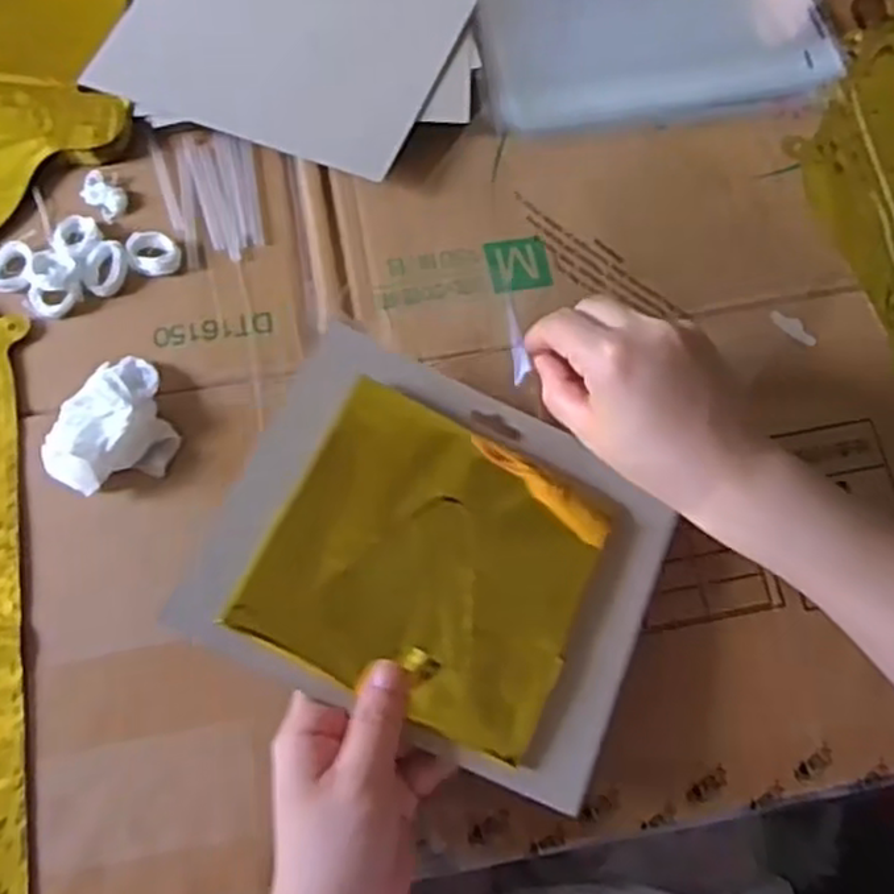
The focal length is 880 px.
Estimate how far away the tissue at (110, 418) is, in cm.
44.3
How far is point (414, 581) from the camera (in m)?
0.38
